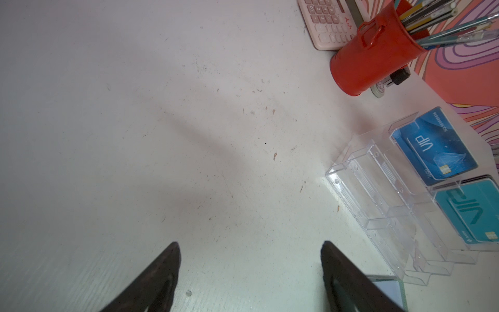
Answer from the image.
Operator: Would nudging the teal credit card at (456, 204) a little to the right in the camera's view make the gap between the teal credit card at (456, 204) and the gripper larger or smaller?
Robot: Larger
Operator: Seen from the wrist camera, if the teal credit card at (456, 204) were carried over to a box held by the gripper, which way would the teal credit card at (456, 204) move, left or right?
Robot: Left
